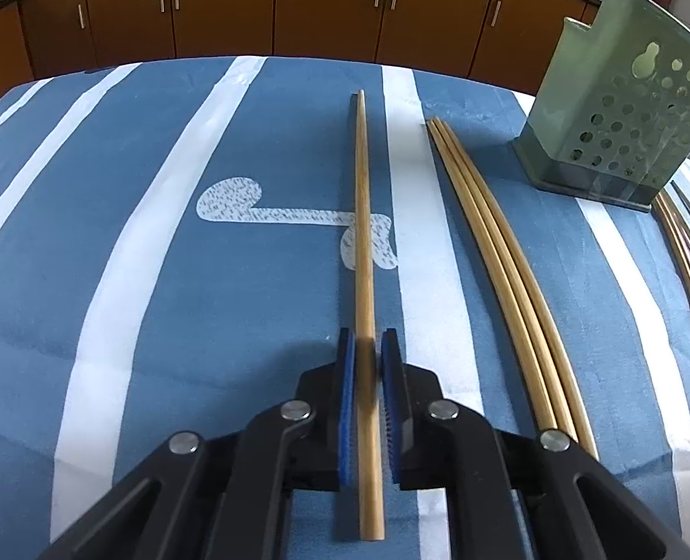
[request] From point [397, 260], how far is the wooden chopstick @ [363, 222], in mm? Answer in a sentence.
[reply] In the real scene, point [397, 260] and the wooden chopstick @ [363, 222] are separated by 23 mm, point to point.
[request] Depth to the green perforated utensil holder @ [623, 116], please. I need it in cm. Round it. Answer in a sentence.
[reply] The depth of the green perforated utensil holder @ [623, 116] is 15 cm.
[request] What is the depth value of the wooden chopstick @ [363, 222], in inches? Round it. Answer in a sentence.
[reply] Seen from the camera, the wooden chopstick @ [363, 222] lies at a depth of 6 in.
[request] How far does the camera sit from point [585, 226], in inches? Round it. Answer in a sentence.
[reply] The depth of point [585, 226] is 7 in.
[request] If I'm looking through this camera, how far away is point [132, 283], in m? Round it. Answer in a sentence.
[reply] Looking through the camera, point [132, 283] is about 0.14 m away.
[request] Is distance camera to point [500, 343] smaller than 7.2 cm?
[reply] No
